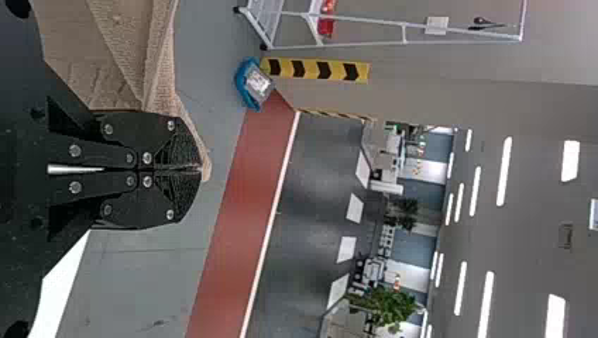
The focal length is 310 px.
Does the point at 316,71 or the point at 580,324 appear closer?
the point at 316,71

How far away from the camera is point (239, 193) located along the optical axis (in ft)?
7.537

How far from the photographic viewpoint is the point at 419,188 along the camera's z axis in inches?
540.27

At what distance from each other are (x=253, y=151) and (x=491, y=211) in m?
5.516

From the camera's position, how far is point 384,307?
7.932 meters

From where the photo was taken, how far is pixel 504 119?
2095mm

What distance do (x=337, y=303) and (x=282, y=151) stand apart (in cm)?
522.2

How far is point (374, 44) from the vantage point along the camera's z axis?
1854 mm

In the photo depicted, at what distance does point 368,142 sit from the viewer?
6664 mm

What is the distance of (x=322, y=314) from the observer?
573.5 cm

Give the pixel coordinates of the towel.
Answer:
[106,48]

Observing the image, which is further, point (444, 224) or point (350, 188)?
point (444, 224)

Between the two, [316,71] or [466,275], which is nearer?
[316,71]

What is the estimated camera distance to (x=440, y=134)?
13655 mm

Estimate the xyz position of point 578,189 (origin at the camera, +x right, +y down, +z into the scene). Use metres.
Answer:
(2.680, 0.212, 2.954)

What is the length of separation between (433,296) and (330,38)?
11.278 meters

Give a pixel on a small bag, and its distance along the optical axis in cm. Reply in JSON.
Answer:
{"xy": [255, 82], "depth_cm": 204.3}

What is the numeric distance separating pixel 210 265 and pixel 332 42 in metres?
1.720

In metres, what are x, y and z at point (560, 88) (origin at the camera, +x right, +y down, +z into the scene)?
(1.373, -0.426, 1.620)
